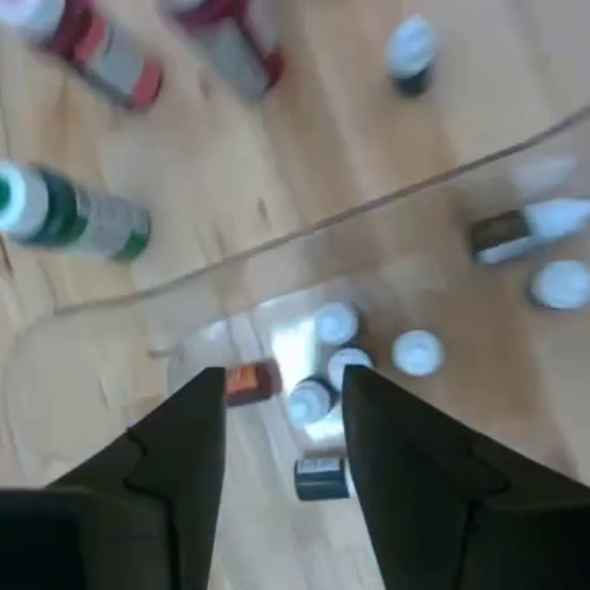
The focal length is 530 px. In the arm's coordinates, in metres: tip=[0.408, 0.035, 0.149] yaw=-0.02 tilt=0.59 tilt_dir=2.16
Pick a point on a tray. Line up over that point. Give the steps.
Tray: pixel (64, 335)
Where the gripper would land: (378, 377)
Offset right in the image ≈ -0.177 m
Offset up in the image ≈ 0.024 m
Image right, in the arm's axes = (cos(yaw), sin(yaw)) = (cos(-0.02), sin(-0.02)) = (1.000, -0.020)
Image up, in the arm's axes = (-sin(yaw), cos(yaw)) = (0.020, 1.000)
Move = offset right · image right + offset up · image up = -0.177 · (1.000, -0.020) + 0.024 · (0.020, 1.000) = (-0.177, 0.028) m
New position = tip + move = (0.408, 0.035) + (-0.177, 0.028) = (0.231, 0.063) m
Distance to move = √((-0.177)² + 0.028²) = 0.179 m
Lined up already (within 0.02 m)? 0.179 ≥ 0.02, so no
